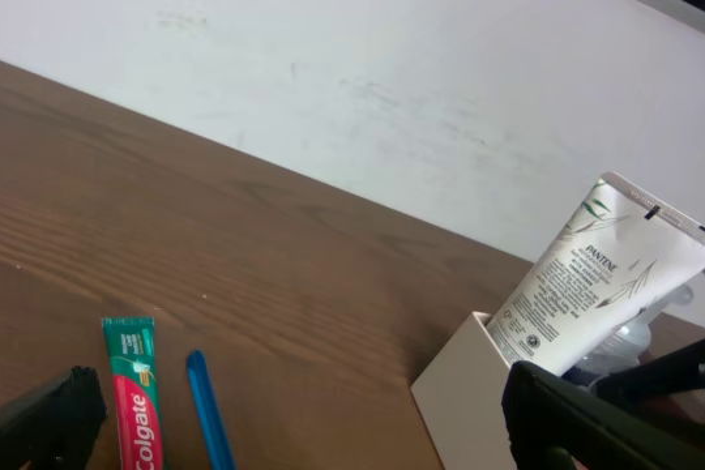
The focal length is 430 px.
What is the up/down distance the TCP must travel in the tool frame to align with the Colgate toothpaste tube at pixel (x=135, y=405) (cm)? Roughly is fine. down 12
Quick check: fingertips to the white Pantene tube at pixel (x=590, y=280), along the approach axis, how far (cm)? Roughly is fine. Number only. 15
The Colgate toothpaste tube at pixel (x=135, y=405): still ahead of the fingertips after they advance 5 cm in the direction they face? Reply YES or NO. YES
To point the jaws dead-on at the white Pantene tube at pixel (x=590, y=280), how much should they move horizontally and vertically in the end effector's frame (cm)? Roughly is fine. right 18, down 6
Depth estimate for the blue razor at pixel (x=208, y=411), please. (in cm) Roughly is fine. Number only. 26
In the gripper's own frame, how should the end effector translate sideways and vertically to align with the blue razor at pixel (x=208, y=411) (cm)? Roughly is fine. left 5, down 14
